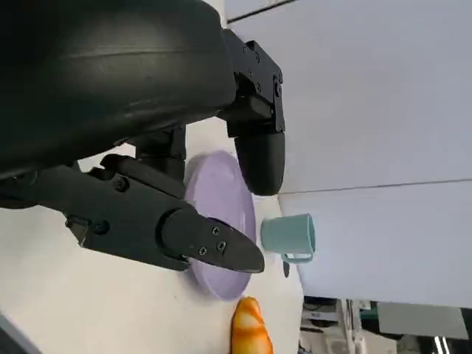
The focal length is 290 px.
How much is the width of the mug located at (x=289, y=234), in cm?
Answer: Approximately 11.5 centimeters.
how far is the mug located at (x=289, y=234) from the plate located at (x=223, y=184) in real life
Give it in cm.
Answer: I'd say 20.3 centimeters.
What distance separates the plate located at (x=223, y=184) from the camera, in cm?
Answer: Close to 45.5 centimeters.
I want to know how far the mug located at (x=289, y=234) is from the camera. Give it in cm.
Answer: That's 57.9 centimeters.
